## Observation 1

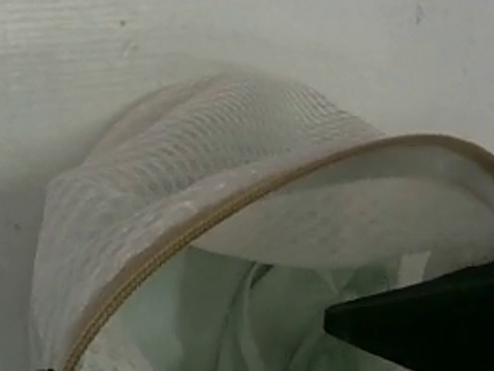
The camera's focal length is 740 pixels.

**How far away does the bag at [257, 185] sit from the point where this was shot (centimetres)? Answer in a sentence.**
The bag at [257, 185] is at a depth of 17.1 cm.

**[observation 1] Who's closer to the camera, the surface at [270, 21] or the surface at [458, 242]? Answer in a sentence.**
Looking at the surface at [270, 21] and the surface at [458, 242], what sits nearer the lens is the surface at [458, 242].

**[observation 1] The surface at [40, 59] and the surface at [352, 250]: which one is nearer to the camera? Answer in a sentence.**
When the surface at [40, 59] and the surface at [352, 250] are compared by distance to the camera, the closer is the surface at [352, 250].

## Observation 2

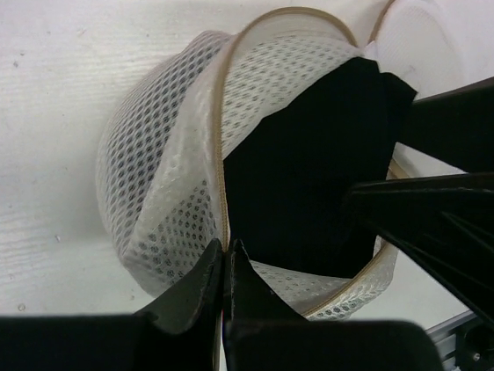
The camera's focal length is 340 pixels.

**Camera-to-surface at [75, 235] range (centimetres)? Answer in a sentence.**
The estimated depth of the surface at [75, 235] from the camera is 21.4 cm.

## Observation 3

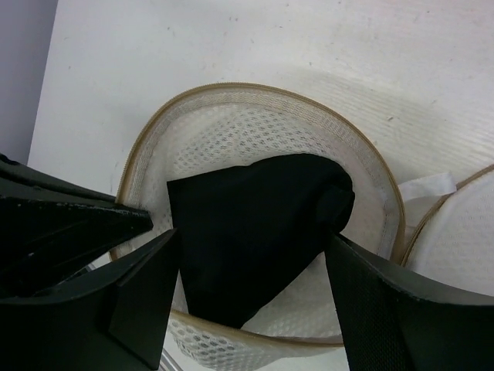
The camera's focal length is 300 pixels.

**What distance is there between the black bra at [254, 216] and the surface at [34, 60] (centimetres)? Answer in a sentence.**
Going straight from the black bra at [254, 216] to the surface at [34, 60] covers 56.8 cm.

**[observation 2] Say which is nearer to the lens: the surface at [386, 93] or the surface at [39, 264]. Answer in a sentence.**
Of the surface at [386, 93] and the surface at [39, 264], nearest the camera position is the surface at [386, 93].

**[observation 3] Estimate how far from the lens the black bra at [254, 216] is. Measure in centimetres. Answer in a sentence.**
The camera sees the black bra at [254, 216] at a depth of 17.3 cm.

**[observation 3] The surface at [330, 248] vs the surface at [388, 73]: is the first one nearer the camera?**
yes

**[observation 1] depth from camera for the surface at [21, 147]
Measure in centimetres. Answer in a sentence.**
Seen from the camera, the surface at [21, 147] lies at a depth of 23.9 cm.

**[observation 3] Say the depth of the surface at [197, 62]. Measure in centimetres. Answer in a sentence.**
Looking through the camera, the surface at [197, 62] is about 30.7 cm away.

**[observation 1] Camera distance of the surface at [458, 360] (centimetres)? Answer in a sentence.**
The surface at [458, 360] has a depth from the camera of 22.8 cm.

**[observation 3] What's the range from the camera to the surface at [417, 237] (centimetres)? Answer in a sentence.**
The distance between the lens and the surface at [417, 237] is 19.7 cm.

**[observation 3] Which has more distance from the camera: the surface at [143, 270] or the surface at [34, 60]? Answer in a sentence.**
Between the surface at [34, 60] and the surface at [143, 270], the one lying at greater depth is the surface at [34, 60].

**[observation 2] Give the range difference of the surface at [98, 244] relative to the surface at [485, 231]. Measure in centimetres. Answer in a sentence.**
The distance from the camera to the surface at [98, 244] exceeds that to the surface at [485, 231] by 10.5 cm.

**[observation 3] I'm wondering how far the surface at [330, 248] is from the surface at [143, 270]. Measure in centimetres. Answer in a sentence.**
The surface at [143, 270] and the surface at [330, 248] sit about 8.2 cm from each other.

